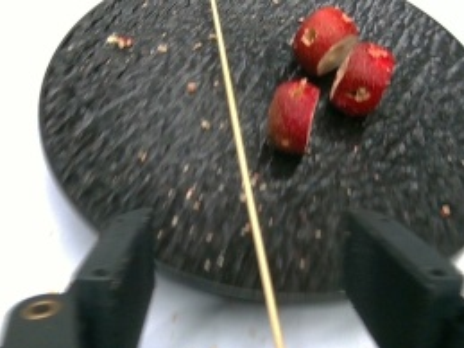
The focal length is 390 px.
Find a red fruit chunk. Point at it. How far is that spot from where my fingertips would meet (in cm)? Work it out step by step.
Where the fingertips would meet: at (241, 241), depth ≈ 11.4 cm
Red fruit chunk: at (364, 72), depth ≈ 16.7 cm
Forward = object depth − fingertip depth = 16.7 − 11.4 = 5.3 cm
Right of the fingertips ≈ 5.8 cm
Down from the fingertips ≈ -6.9 cm
Straight-line distance = √(forward² + right² + down²) = √(5.3² + 5.8² + (-6.9)²) = 10.5 cm
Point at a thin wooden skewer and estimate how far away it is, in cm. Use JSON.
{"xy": [267, 282], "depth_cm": 13.2}
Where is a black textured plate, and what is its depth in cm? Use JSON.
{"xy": [409, 164], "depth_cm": 16.8}
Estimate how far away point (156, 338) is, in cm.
14.2
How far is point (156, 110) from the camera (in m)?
0.182
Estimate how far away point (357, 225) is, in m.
0.095
